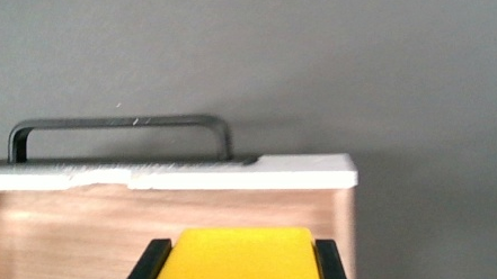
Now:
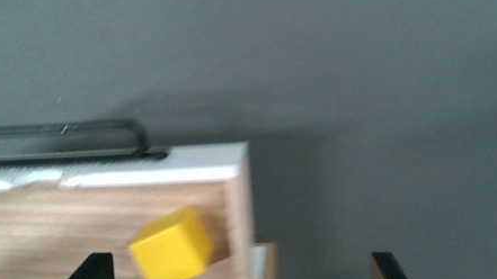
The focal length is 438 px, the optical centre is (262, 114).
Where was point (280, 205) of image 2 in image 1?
[366, 239]
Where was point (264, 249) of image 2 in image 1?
out of view
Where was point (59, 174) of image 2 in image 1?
[127, 174]
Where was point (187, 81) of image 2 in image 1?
[266, 87]
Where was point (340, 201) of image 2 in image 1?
[440, 238]
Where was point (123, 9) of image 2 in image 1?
[200, 3]
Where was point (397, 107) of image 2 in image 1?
out of view
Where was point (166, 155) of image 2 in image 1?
[256, 160]
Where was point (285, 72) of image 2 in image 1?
[381, 80]
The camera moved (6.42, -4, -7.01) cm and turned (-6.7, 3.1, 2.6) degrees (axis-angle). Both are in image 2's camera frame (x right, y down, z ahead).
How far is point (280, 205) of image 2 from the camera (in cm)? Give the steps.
Match in image 1: (366, 239)
Lens distortion: small
Corrected for the turn = (366, 239) rotated by (6.7, -3.1, -2.6) degrees = (343, 180)
Disparity in x = 343 - 280 = 63 px
Pixels from centre = 343 - 262 = 81 px
Depth = (focal length * move right - pixels from centre * move ahead) / disparity = (438 * 6.42 - 81 * (-7.01)) / 63 = (2811.96 - (-567.81)) / 63 = 3379.77 / 63 = 53.6 cm
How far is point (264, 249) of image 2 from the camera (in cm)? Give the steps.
Match in image 1: out of view, so can't triangulate
Depth ≈ 51.6 cm
